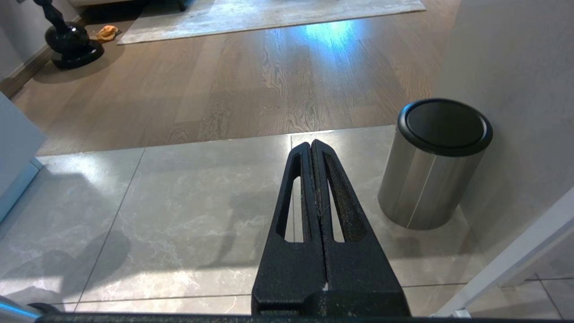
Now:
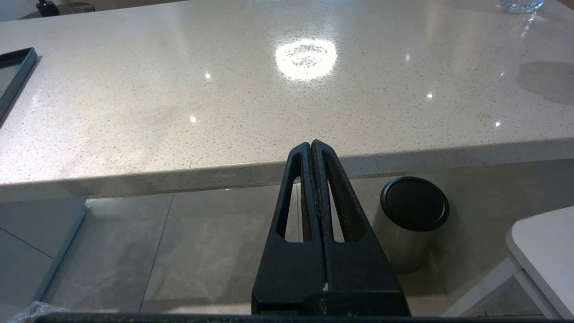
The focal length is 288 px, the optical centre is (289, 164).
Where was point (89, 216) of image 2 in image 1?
[43, 173]
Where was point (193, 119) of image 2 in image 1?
out of view
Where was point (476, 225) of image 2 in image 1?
[534, 143]
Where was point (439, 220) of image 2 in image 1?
[479, 143]
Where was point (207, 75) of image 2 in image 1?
out of view
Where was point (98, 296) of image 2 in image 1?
[41, 261]
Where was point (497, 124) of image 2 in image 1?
out of view
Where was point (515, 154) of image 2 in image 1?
out of view
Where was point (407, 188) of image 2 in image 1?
[433, 109]
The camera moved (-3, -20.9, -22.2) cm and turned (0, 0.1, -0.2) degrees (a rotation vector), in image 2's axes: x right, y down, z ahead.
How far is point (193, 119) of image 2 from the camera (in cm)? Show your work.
In image 1: out of view, so can't triangulate
Estimated depth ≈ 40.7 cm
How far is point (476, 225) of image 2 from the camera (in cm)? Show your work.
In image 1: (534, 143)
Lens distortion: small
Corrected for the turn = (534, 143) rotated by (0, -0.1, 0.2) degrees = (533, 144)
Parallax in y = 144 − 225 = -81 px
Pixels from centre = 144 − 164 = -20 px
Depth = (focal length × move down − pixels from centre × move ahead) / parallax = (288 × (-20.9) − (-20) × (-22.2)) / (-81) = (-6019.2 − 444) / (-81) = -6463.2 / (-81) = 79.8 cm
